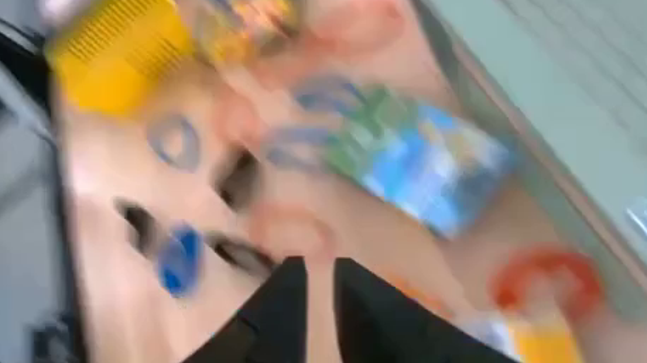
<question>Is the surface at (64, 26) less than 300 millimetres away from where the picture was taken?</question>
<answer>No.</answer>
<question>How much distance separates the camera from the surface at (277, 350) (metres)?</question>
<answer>0.062 metres from the camera.</answer>
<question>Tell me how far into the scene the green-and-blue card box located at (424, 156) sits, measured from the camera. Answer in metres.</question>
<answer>Roughly 0.319 metres.</answer>
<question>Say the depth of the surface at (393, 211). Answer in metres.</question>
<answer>Estimated at 0.344 metres.</answer>
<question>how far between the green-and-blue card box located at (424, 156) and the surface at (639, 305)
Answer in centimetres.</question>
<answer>They're about 14.7 centimetres apart.</answer>
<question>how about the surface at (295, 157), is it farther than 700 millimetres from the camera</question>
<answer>No.</answer>
